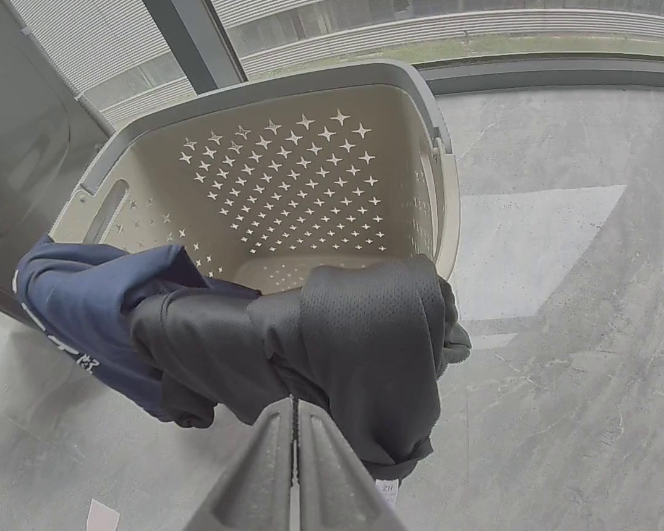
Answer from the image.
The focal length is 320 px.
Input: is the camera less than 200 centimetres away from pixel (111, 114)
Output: yes
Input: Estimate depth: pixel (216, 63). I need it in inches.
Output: 26.1
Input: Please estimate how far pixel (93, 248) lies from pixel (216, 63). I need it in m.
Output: 0.611
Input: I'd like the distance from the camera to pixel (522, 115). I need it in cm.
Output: 67.7
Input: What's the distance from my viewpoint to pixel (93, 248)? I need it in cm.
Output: 28.7
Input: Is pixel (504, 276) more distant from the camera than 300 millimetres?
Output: yes
